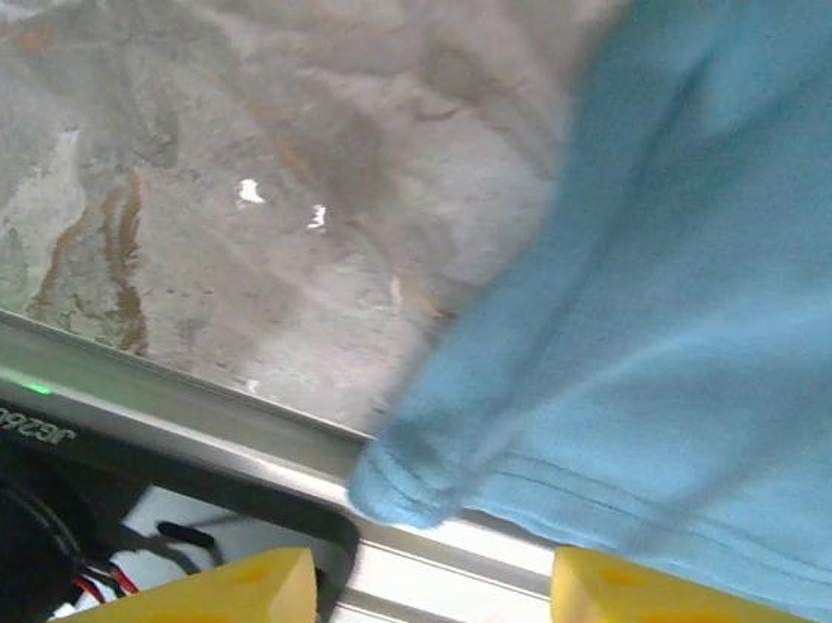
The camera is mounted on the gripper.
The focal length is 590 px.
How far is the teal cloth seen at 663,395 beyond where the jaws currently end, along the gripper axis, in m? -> 0.043
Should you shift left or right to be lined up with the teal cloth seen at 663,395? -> right
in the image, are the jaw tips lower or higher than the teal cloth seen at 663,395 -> lower
